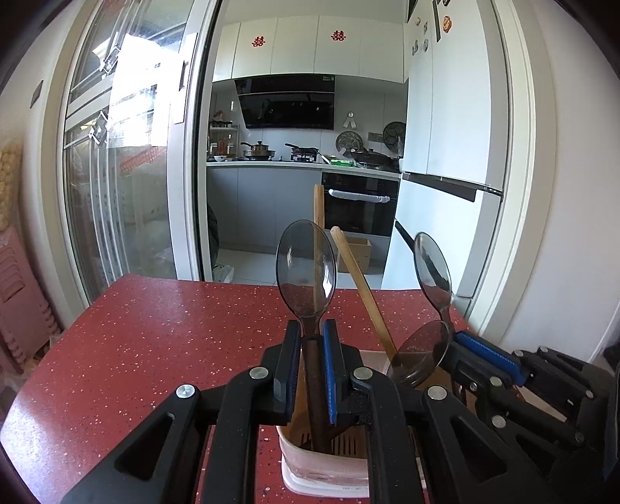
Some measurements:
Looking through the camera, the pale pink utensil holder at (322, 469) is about 3.6 in away.
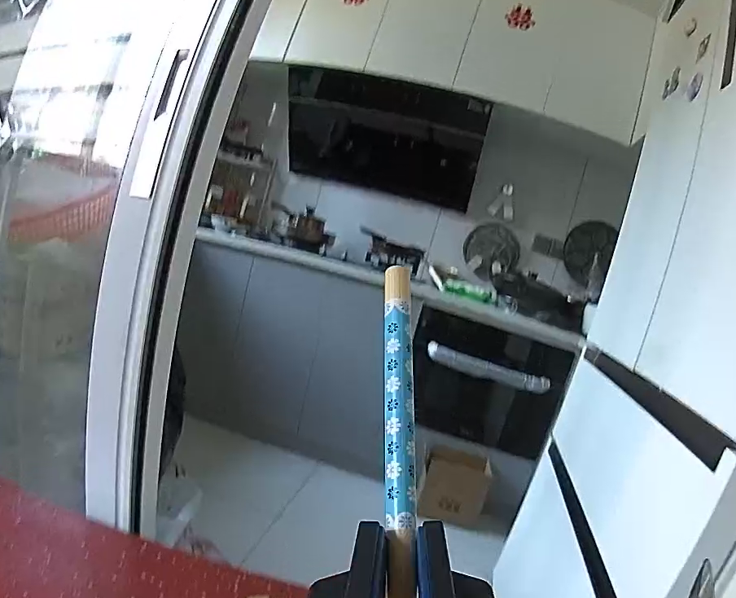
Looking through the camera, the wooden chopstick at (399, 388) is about 5.5 in away.
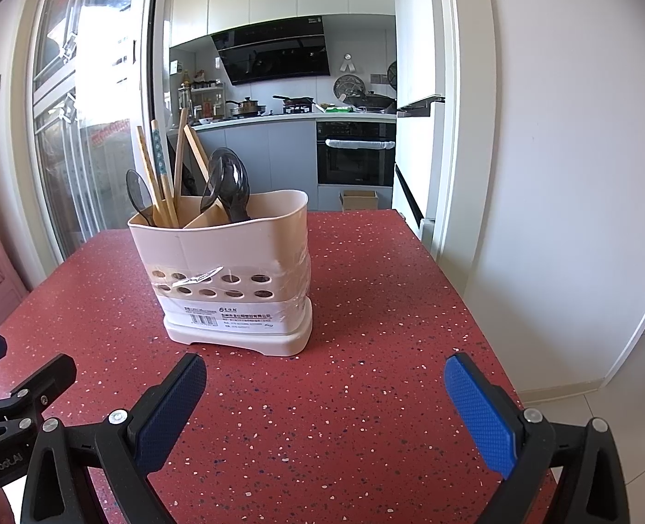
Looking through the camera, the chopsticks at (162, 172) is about 10.0 in away.
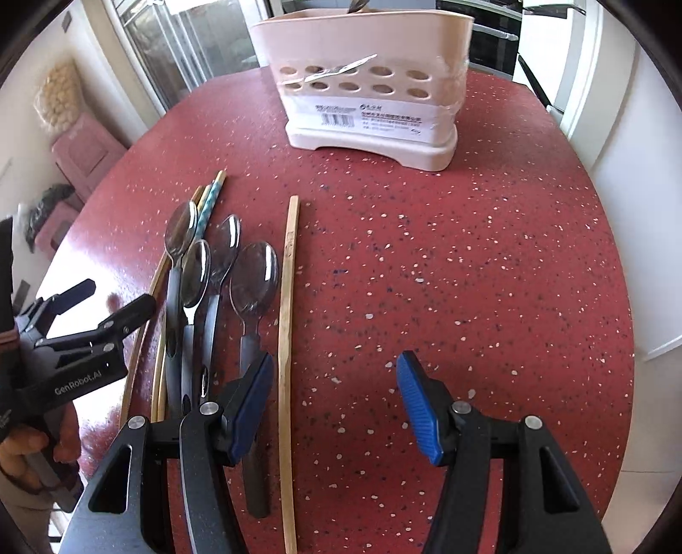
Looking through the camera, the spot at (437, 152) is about 6.8 in away.
